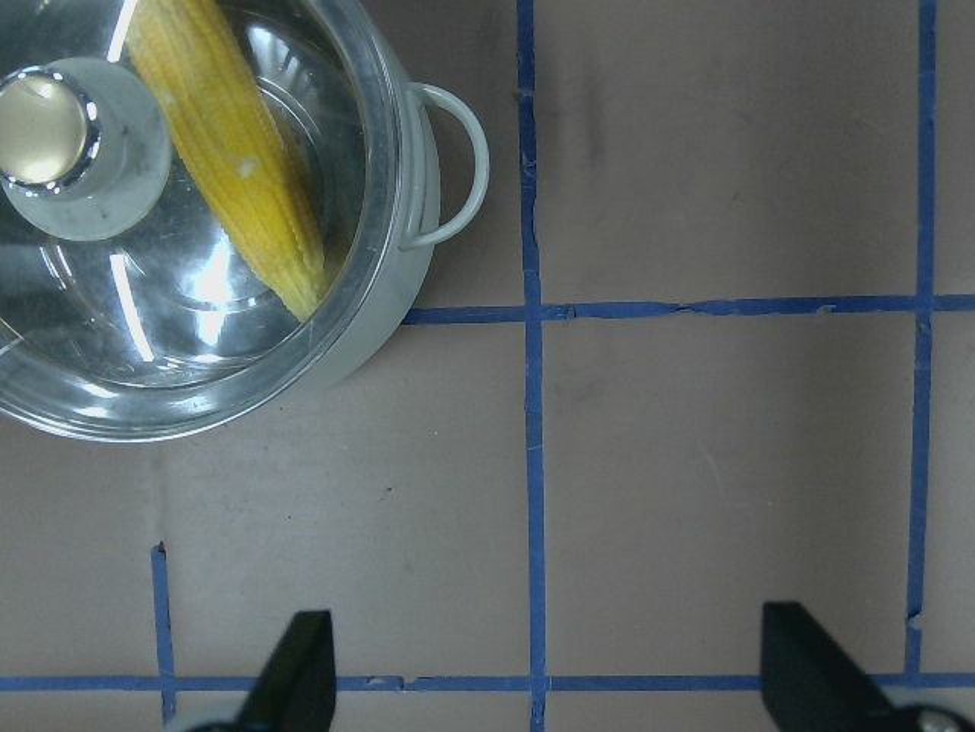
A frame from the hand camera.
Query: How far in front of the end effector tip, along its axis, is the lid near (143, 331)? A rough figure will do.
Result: 0.23 meters.
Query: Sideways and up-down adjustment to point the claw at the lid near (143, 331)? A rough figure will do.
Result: 0.20 meters left / 0.05 meters up.
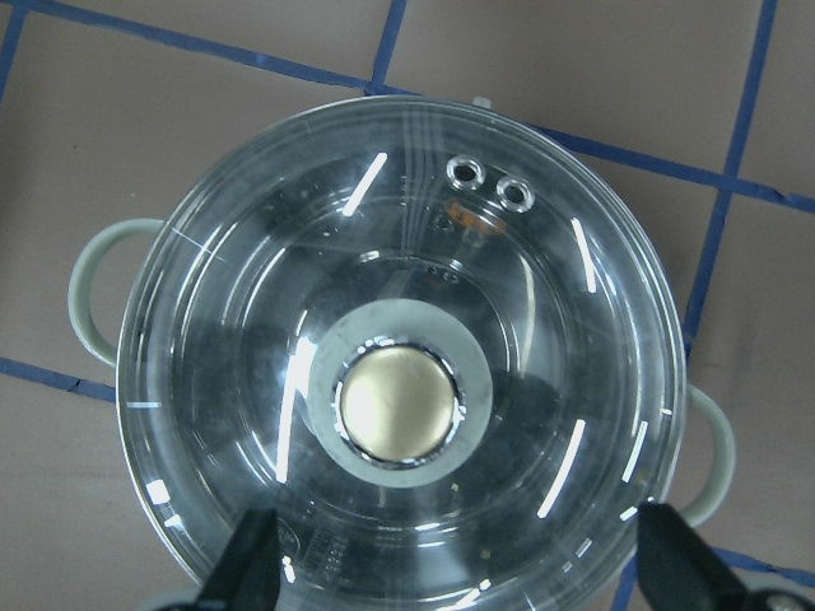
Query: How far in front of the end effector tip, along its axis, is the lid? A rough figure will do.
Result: 0.05 meters.
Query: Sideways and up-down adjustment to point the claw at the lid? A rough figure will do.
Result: 0.02 meters left / 0.04 meters up.
